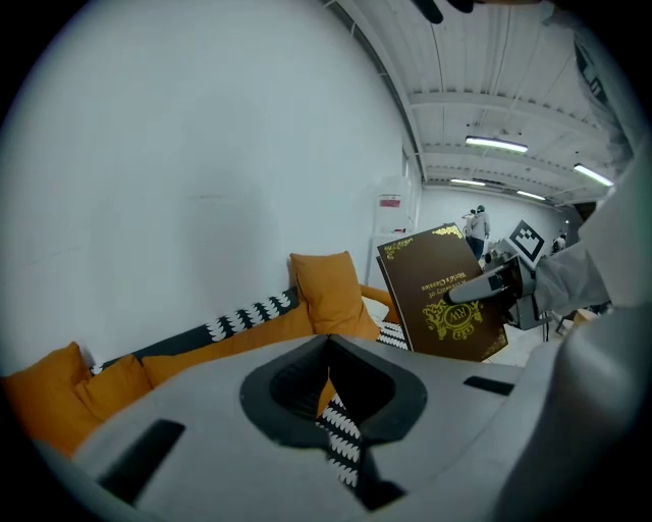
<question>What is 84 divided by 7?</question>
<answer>It is 12.</answer>
<question>Is the point at (292, 318) nearer the camera than the point at (220, 214) is? Return JSON.</question>
<answer>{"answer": false}</answer>
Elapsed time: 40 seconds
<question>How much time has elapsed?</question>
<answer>40 seconds have elapsed.</answer>
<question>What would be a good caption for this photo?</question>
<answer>A robot gripper holds up a brown item with gold decoration near an orange sofa.</answer>
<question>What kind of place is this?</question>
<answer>It is a large indoor space with white walls and a high white ceiling.</answer>
<question>Does the camera see the seat at (393, 332) from a shorter distance than the book at (444, 296)? Return JSON.</question>
<answer>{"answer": false}</answer>
<question>Could you work out the distance between the seat at (393, 332) and the point at (291, 201) (millimetres)? Return JSON.</question>
<answer>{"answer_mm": 824}</answer>
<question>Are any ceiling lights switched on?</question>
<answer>Yes, they are lit.</answer>
